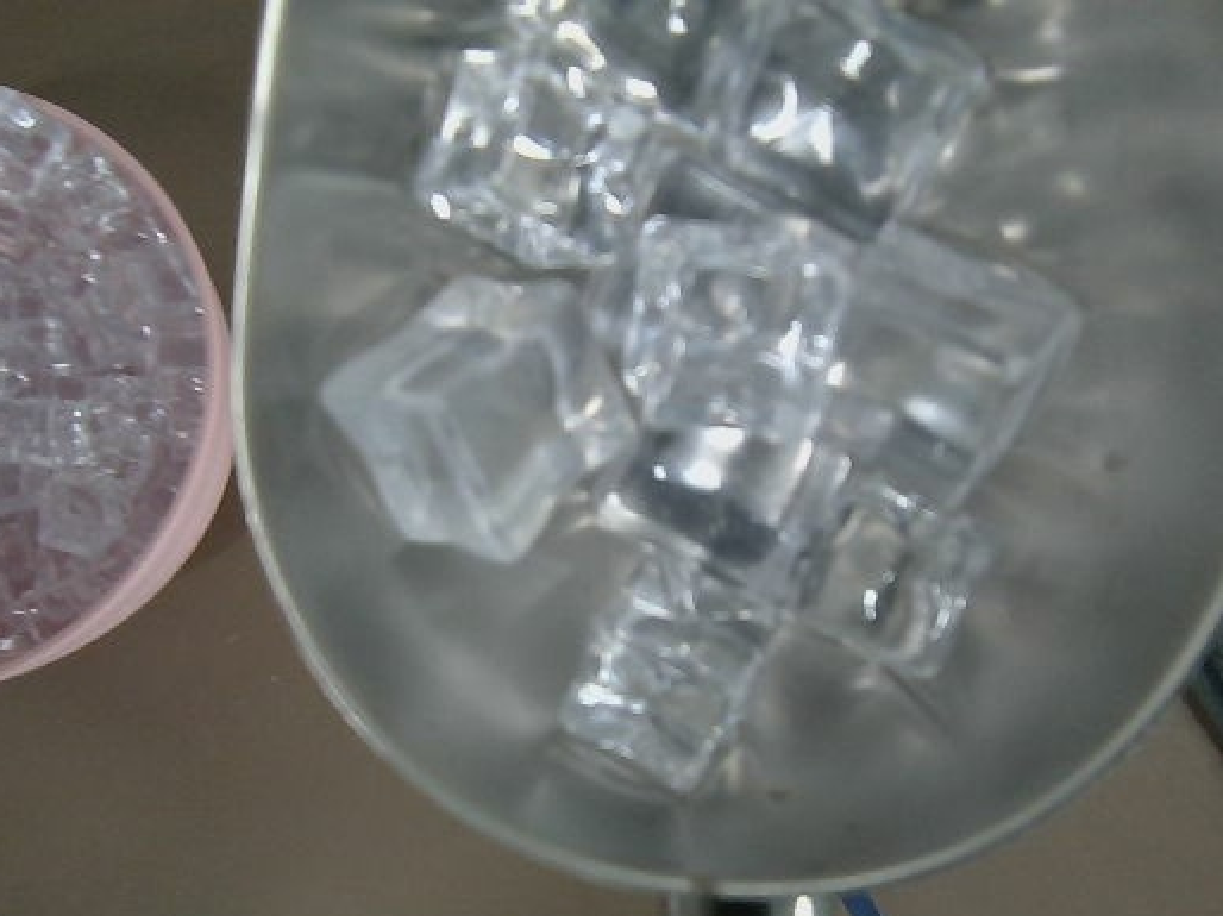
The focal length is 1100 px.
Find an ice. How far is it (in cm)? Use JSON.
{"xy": [477, 415], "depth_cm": 16.3}
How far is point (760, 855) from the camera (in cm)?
13.3
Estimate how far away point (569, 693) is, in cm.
16.1
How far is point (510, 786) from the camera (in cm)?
14.7
